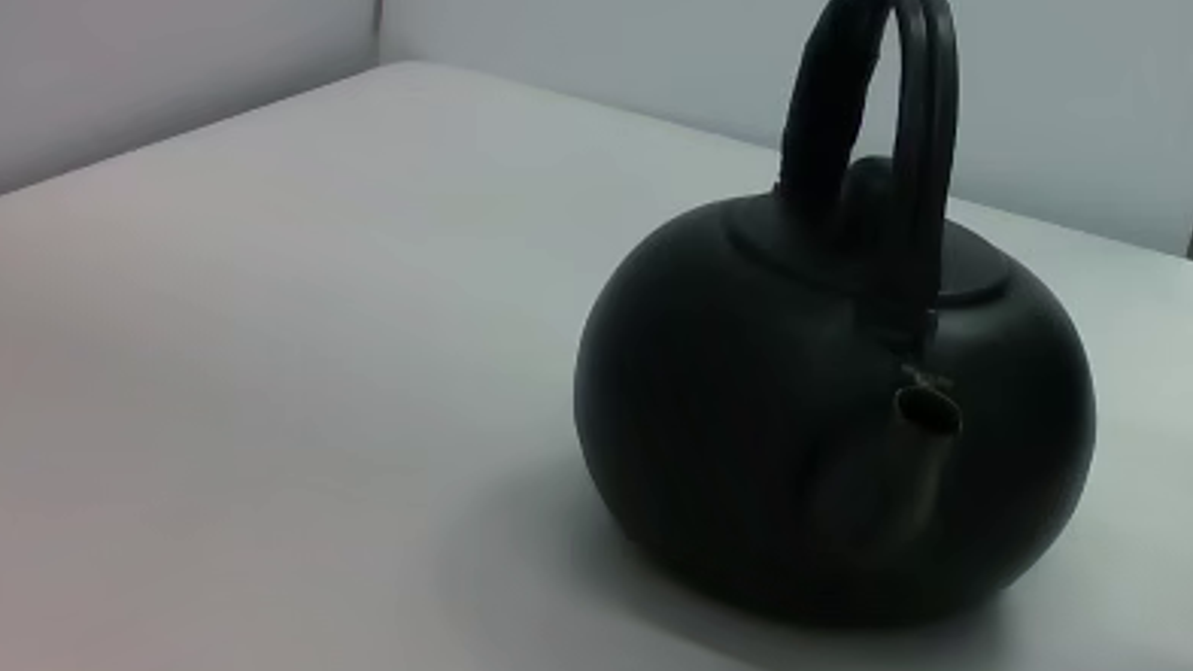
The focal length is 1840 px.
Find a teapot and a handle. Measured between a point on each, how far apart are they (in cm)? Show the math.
Teapot: at (833, 402), depth ≈ 39.6 cm
Handle: at (839, 56), depth ≈ 42.6 cm
Difference in the image plane ≈ 7.8 cm
Depth difference = 42.6 − 39.6 = 3.0 cm
Total distance = √(difference in the image plane² + depth difference²) = √(7.8² + 3.0²) = 8.4 cm
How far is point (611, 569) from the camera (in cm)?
45.6
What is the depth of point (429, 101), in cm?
81.2
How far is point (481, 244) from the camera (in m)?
0.654
